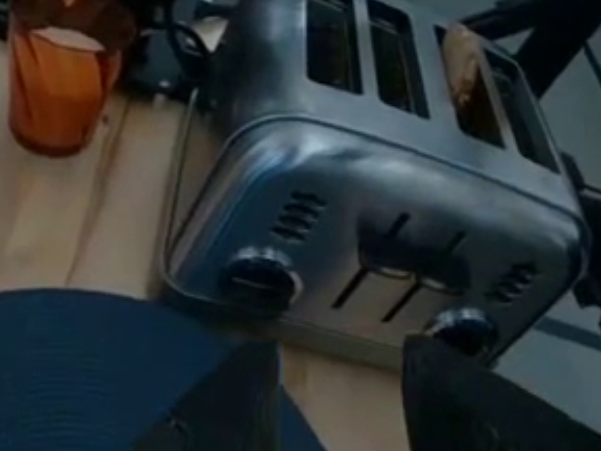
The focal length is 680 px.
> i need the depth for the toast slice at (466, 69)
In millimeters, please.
487
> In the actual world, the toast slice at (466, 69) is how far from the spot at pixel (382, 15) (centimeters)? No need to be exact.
9
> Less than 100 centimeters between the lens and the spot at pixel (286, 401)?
Yes.
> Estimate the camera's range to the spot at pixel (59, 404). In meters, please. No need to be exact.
0.41
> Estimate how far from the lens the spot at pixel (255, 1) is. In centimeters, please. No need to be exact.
51
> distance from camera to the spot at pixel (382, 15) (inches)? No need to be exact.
21
